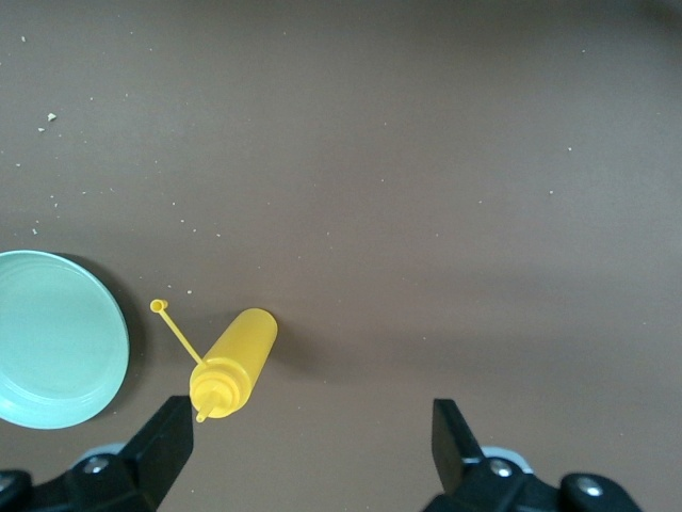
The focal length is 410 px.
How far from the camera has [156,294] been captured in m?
0.45

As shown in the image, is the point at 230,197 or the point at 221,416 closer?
the point at 221,416

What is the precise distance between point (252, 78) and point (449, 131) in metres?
0.20

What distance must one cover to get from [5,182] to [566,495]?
1.801ft

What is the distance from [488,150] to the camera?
1.351 ft

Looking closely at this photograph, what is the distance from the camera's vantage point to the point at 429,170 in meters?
0.42

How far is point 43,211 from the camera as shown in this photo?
0.44 meters

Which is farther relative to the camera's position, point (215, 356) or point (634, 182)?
point (634, 182)

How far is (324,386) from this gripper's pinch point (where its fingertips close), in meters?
0.30

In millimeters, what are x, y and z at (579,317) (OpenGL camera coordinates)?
(250, -63, -434)

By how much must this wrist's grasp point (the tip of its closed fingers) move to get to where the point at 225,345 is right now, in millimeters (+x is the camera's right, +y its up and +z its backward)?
(-85, -11, -170)

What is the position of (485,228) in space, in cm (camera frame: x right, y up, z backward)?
(14.6, 3.0, -42.3)

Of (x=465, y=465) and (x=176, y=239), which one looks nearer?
(x=465, y=465)

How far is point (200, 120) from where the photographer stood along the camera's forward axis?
41.7 cm

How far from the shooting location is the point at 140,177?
1.401 feet

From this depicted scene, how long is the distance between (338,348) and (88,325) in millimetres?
274

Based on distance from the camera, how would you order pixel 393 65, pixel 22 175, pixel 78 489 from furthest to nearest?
1. pixel 22 175
2. pixel 393 65
3. pixel 78 489

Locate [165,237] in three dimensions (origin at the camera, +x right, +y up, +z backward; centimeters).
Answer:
(-18.9, 2.1, -43.6)

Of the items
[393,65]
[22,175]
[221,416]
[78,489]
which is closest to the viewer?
[78,489]

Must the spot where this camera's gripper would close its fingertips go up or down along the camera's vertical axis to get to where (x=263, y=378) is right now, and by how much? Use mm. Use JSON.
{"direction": "down", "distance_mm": 73}

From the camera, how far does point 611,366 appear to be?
0.44 metres

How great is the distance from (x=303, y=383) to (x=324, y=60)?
337 millimetres

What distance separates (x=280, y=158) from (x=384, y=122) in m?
0.11

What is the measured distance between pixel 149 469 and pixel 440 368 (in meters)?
0.37

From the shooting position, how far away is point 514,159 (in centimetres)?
41.2

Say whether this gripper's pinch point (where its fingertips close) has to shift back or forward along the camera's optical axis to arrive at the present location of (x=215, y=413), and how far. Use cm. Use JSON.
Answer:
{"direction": "forward", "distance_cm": 13.1}

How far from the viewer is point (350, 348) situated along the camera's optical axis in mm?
446
